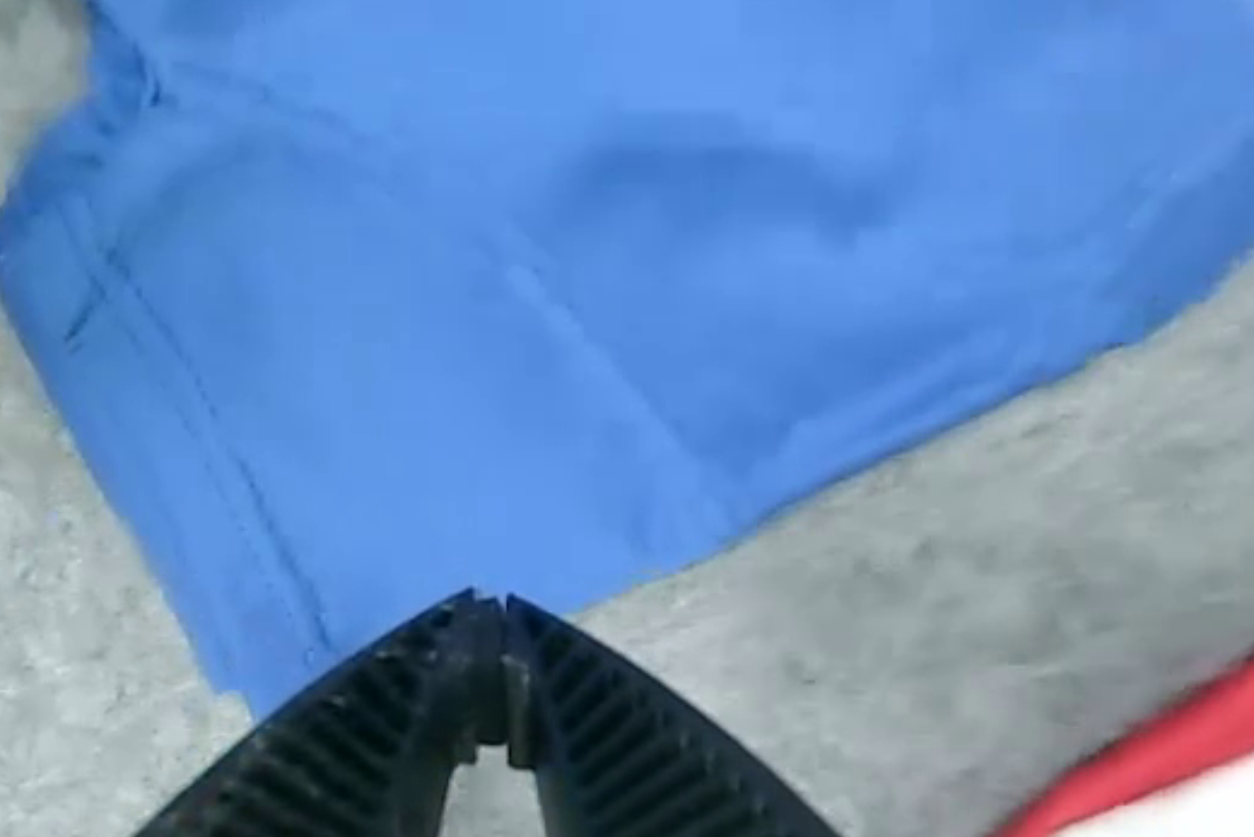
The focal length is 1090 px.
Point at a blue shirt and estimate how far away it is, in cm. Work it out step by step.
Pixel: (608, 235)
Endpoints: (8, 315), (1173, 315)
Apparent span = 1173 - 8 = 1165 px
True span ≈ 22.0 cm
Distance from the camera = focal length · true span / apparent span = 1090 · 22.0 / 1165 = 20.6 cm
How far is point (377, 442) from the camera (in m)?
0.214
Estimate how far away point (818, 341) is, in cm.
21.0
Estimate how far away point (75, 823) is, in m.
0.242
